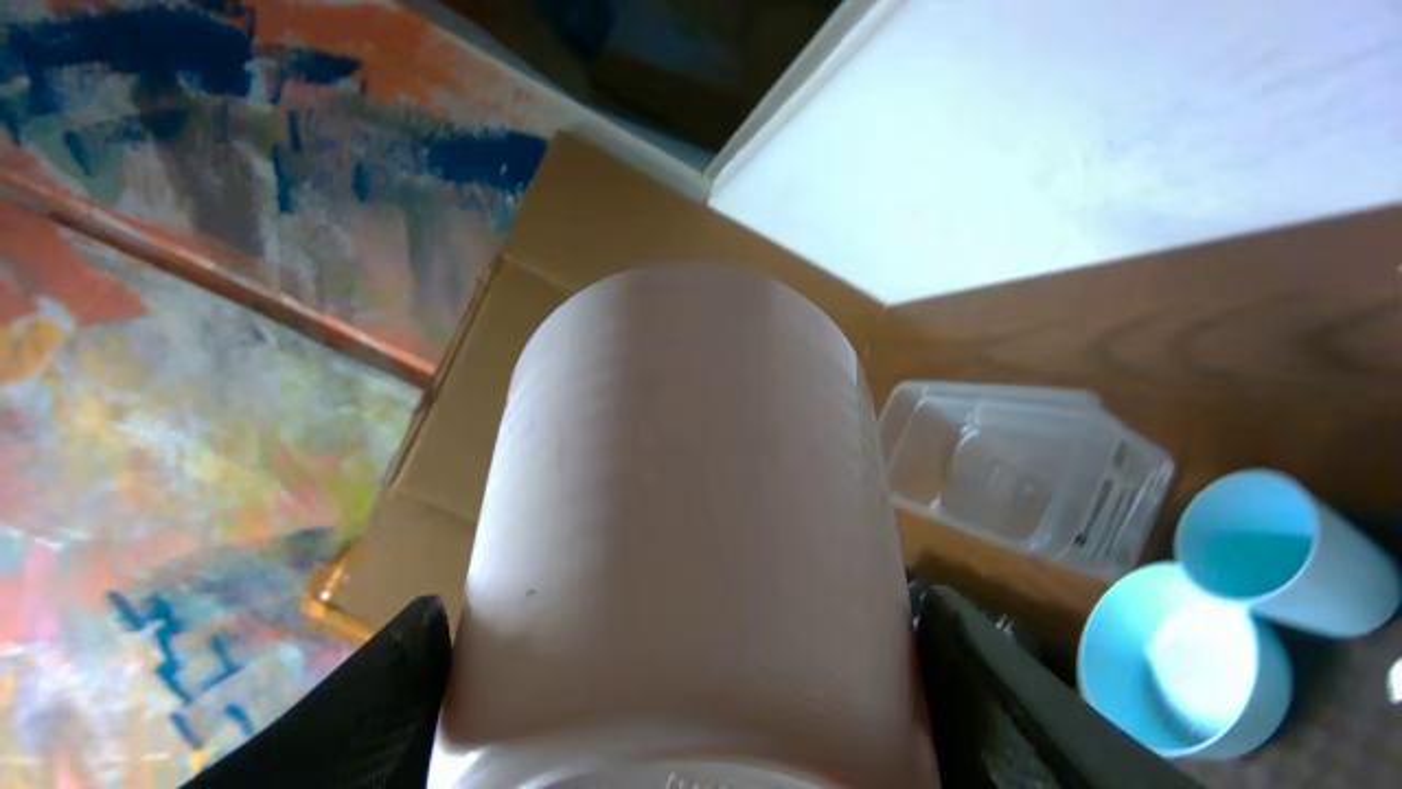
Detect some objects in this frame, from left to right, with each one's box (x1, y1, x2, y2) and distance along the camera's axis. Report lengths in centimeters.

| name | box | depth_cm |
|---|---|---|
| colorful abstract painting | [0, 0, 581, 362] | 103.1 |
| colorful abstract painting | [0, 202, 418, 787] | 99.2 |
| cardboard box | [311, 134, 883, 633] | 109.8 |
| clear plastic container | [881, 381, 1174, 581] | 69.0 |
| light blue cup | [1078, 563, 1292, 761] | 47.1 |
| light blue cup | [1174, 469, 1402, 638] | 42.5 |

